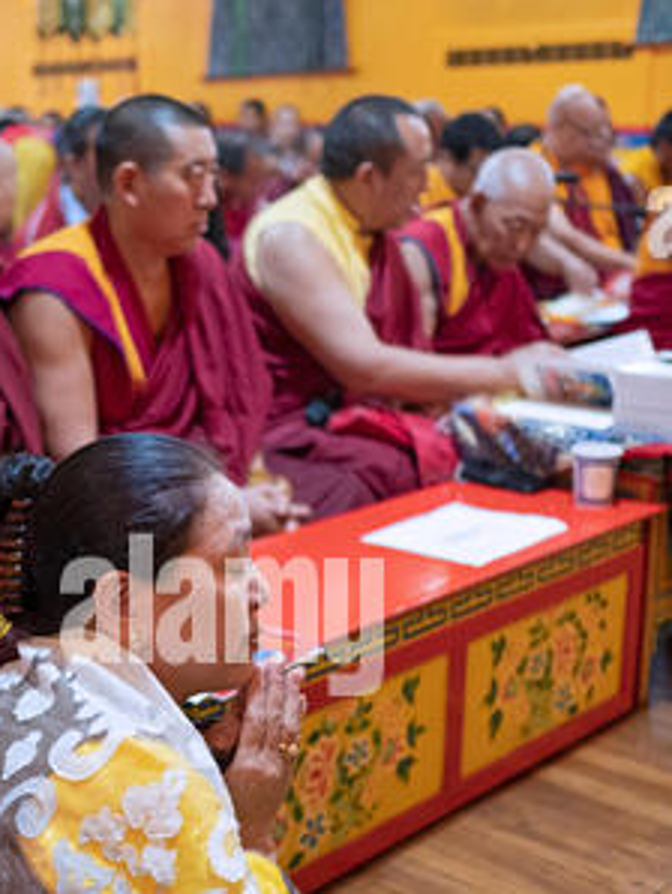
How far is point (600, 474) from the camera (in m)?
2.979
